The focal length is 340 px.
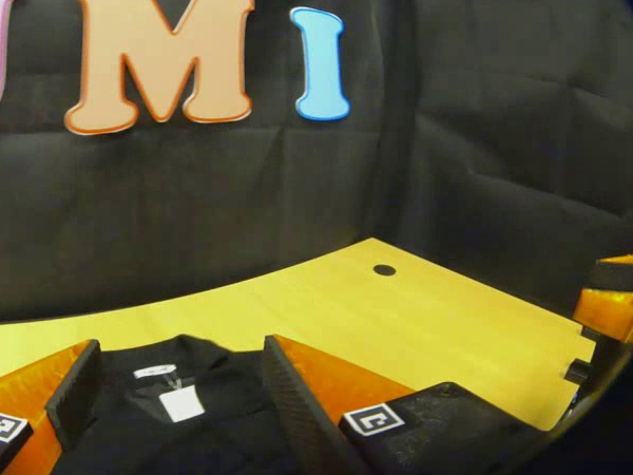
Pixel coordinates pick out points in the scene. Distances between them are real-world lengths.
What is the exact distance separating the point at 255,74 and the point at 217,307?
48.6 centimetres

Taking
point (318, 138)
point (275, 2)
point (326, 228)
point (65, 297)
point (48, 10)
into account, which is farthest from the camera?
point (326, 228)

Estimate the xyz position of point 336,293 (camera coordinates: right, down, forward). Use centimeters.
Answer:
(4.6, 13.0, 68.7)

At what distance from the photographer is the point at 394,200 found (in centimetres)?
90.4

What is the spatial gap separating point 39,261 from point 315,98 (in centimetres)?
63.8

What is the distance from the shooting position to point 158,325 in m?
0.475

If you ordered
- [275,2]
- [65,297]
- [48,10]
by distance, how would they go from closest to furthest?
[48,10] < [65,297] < [275,2]

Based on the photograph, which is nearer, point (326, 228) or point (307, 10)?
point (307, 10)

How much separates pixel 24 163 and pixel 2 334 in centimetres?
31.4

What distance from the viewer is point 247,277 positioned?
73.2 centimetres

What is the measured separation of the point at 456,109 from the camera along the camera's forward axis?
2.265 feet

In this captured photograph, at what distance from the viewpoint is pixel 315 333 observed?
0.551 m

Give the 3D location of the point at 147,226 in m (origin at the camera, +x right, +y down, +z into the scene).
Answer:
(-0.285, -0.017, 0.515)

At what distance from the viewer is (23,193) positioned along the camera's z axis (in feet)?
1.131

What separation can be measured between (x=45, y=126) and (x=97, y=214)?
0.185 meters

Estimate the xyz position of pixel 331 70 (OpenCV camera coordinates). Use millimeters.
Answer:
(62, -396, 649)

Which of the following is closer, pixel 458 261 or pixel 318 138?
pixel 318 138

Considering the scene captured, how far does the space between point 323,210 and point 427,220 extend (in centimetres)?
28.4

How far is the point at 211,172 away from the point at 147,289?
280 mm

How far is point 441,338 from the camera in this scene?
1.917 ft

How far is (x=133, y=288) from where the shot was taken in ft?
1.786

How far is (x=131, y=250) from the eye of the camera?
0.511 meters

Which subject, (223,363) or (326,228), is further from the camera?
(326,228)
